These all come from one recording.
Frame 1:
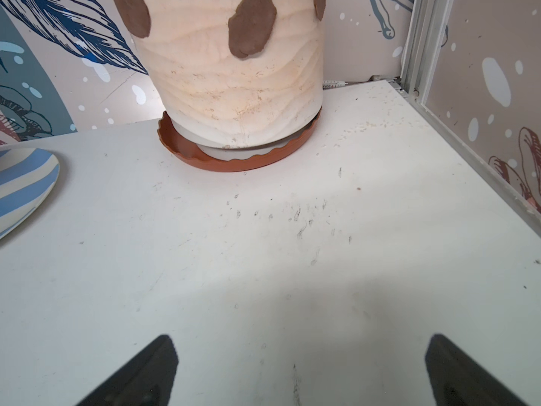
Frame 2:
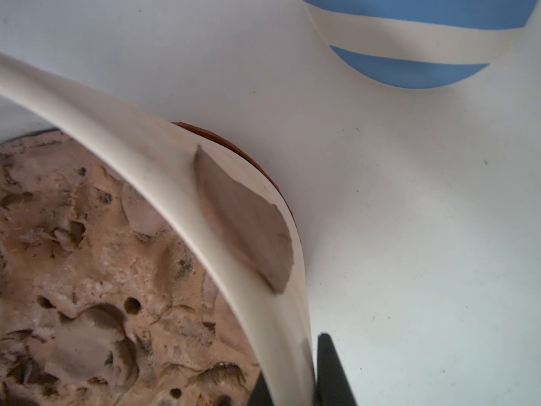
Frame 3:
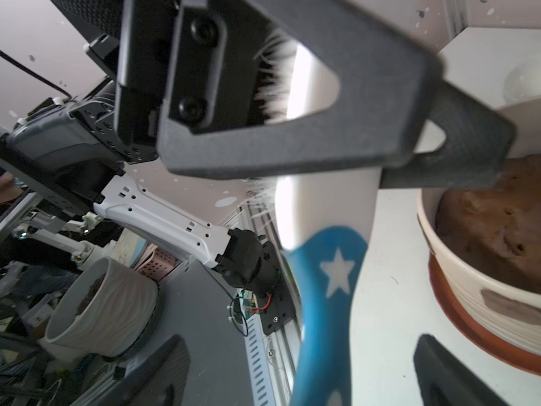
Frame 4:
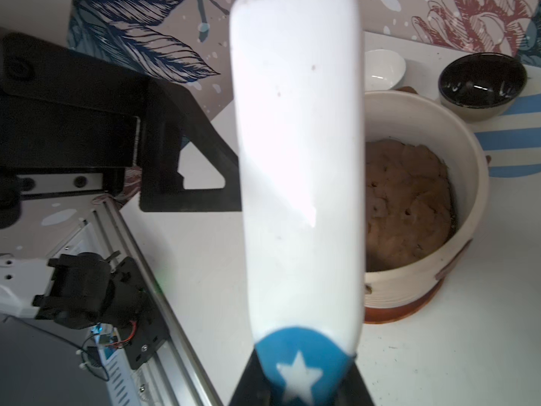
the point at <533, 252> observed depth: 11 in
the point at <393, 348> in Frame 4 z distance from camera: 12 in
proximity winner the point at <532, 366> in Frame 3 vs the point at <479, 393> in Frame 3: the point at <479, 393> in Frame 3
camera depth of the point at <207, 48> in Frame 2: 9 in
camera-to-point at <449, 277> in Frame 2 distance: 9 in
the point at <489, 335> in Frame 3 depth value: 10 in
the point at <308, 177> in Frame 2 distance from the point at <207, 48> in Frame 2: 5 in
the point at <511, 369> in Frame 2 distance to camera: 9 in
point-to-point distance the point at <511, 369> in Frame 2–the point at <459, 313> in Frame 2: 3 in
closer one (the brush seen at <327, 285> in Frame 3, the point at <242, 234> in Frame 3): the brush seen at <327, 285> in Frame 3
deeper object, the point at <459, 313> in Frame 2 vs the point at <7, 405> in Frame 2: the point at <459, 313> in Frame 2
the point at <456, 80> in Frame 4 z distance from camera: 15 in
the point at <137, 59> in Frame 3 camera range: 4 in
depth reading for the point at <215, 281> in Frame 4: 18 in
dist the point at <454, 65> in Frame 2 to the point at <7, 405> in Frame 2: 14 in
